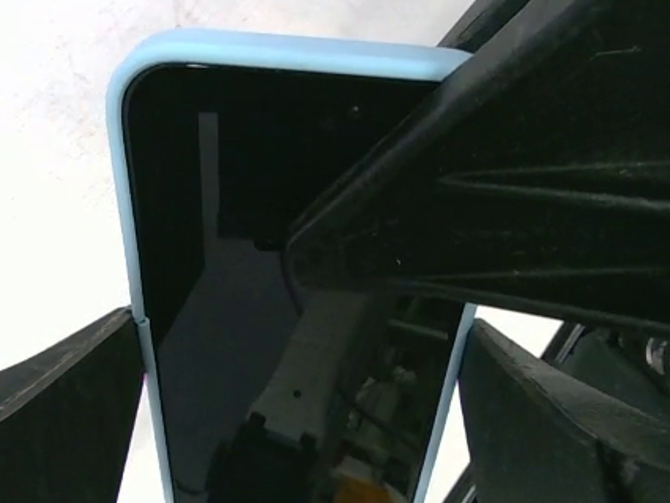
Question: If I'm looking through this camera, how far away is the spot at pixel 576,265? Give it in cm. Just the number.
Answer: 11.3

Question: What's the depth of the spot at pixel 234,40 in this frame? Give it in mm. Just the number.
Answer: 106

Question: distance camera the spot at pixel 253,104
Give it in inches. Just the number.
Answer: 4.3

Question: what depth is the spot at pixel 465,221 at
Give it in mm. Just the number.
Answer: 111

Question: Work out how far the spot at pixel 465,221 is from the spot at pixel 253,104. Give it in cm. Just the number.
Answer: 4.3

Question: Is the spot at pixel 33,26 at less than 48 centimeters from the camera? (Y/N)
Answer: Y

